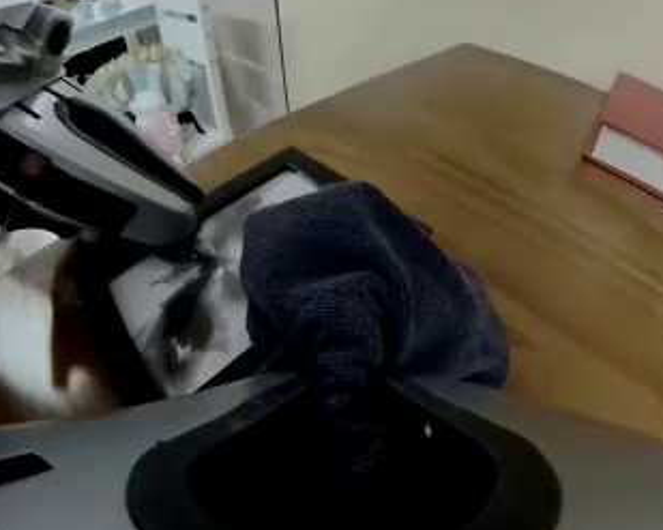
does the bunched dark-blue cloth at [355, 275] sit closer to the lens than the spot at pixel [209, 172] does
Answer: Yes.
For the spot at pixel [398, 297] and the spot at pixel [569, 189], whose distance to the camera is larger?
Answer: That would be the spot at pixel [569, 189].
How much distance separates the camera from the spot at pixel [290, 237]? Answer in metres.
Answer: About 0.113 metres from the camera.
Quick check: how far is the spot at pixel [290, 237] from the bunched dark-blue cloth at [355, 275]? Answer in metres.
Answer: About 0.026 metres apart.
